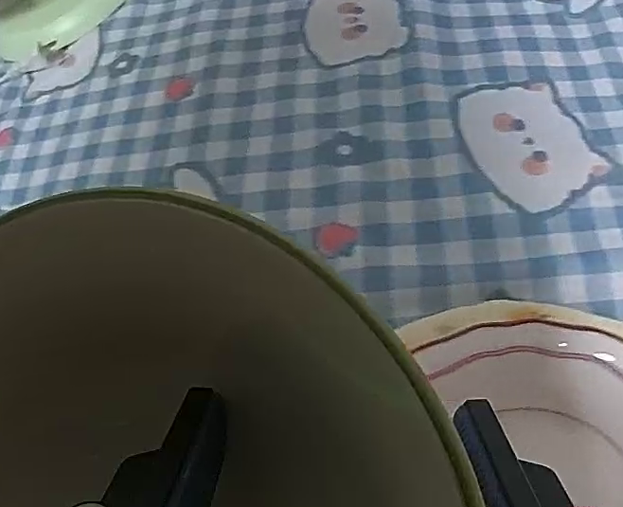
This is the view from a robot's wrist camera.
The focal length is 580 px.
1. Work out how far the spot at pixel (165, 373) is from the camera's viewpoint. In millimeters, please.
117 mm
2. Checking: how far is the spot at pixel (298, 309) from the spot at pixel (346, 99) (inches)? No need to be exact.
12 in
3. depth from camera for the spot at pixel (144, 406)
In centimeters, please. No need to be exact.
12 cm
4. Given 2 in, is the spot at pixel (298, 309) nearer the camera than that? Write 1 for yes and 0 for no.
0
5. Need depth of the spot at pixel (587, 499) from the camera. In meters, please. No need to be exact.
0.21 m
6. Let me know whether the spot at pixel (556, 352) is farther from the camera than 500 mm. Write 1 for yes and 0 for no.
0
